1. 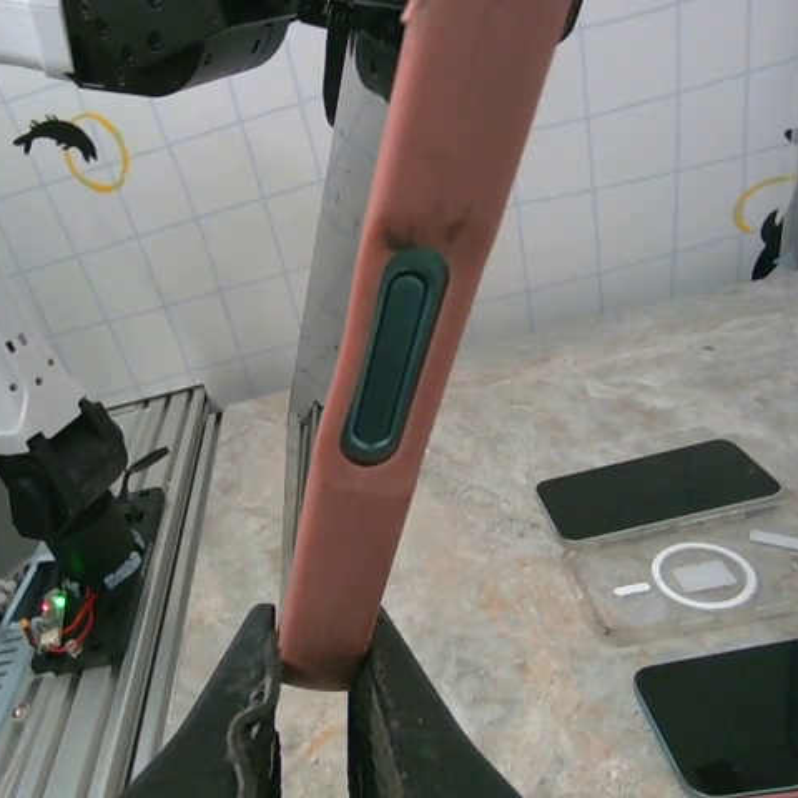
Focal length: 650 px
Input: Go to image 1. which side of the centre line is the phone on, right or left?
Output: Right.
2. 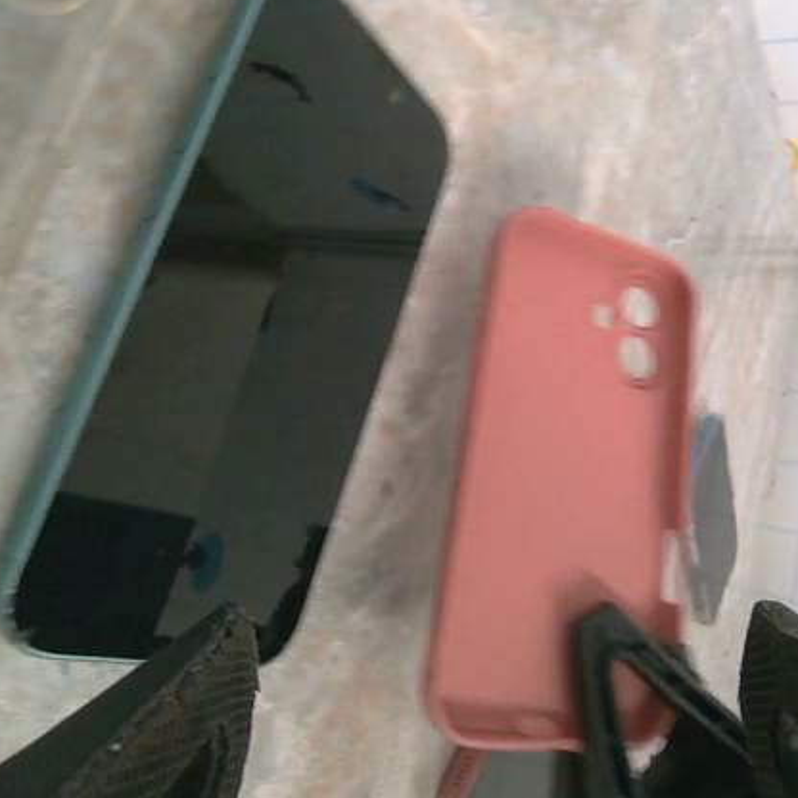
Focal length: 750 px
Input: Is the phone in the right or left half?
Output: Left.
